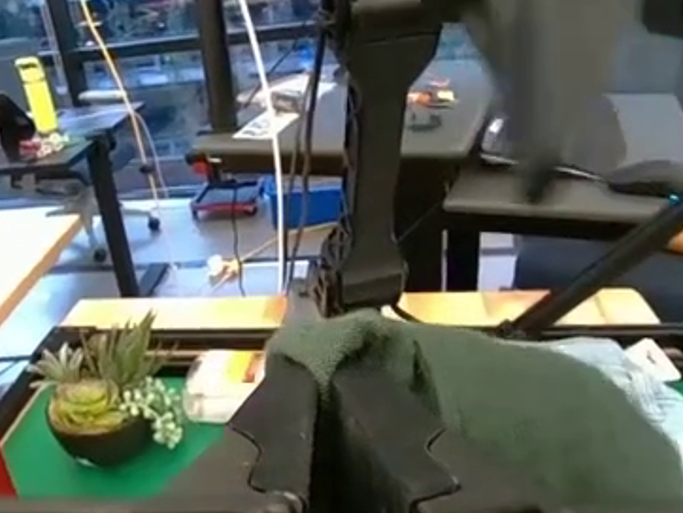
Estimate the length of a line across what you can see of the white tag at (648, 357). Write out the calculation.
True size ≈ 4.8 cm
Edge pixels: (633, 343), (671, 380)
Apparent size = √((671 − 633)² + (380 − 343)²) = 53 px
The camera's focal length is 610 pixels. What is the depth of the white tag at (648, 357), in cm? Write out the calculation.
Depth = focal length × true size / apparent size = 610 × 4.8 / 53 = 55.2 cm
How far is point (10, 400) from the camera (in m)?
0.67
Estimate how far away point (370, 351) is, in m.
0.11
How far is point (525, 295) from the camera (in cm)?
75.8
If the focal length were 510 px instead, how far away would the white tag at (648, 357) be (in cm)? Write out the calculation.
Depth = focal length × true size / apparent size = 510 × 4.8 / 53 = 46.2 cm
